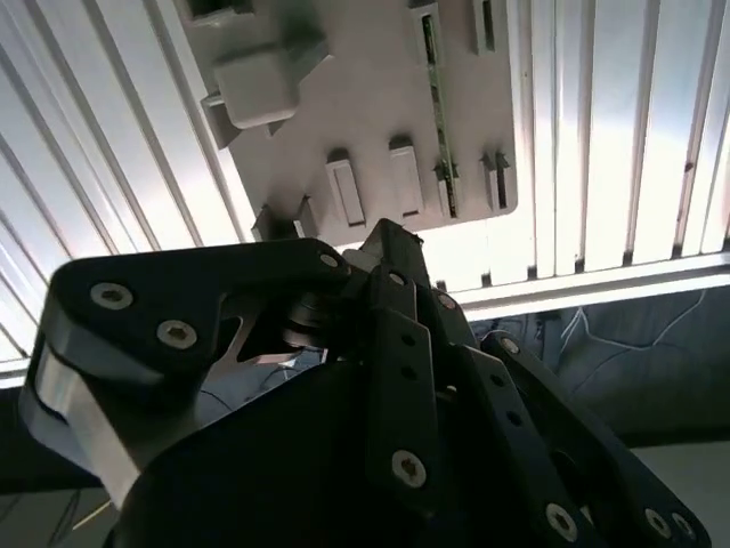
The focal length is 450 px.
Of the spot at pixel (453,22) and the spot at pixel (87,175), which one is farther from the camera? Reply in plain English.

The spot at pixel (87,175) lies farther out.

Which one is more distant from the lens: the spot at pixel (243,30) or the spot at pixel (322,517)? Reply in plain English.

The more distant is the spot at pixel (243,30).

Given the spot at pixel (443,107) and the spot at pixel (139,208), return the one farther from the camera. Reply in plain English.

the spot at pixel (139,208)

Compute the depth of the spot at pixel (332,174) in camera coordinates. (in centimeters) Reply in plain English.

The camera is 33.4 centimetres from the spot at pixel (332,174).

